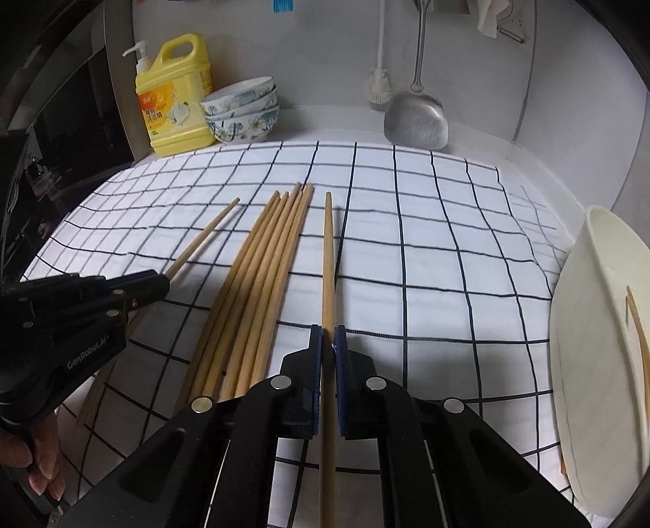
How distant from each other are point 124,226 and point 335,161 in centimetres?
26.0

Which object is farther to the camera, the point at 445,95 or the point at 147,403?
the point at 445,95

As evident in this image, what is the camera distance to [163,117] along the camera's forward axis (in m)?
0.283

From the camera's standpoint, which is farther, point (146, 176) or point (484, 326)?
point (146, 176)

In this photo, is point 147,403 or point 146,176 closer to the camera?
point 147,403

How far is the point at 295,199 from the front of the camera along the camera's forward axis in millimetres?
222

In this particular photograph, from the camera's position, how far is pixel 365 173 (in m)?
0.248

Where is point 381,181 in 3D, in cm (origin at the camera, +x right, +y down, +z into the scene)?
(5.7, -9.8, 24.1)

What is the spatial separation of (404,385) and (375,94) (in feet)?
1.293

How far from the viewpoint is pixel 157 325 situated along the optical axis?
0.464 feet

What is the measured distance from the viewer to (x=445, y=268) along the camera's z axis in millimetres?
168

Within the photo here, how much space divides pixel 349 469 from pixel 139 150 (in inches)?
23.44

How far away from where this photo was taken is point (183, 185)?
0.260 metres

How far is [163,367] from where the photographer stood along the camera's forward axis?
0.122 m

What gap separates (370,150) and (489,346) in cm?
24.2

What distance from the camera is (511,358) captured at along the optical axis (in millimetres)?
121

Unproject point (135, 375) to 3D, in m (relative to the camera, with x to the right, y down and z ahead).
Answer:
(-0.123, 0.063, 0.116)
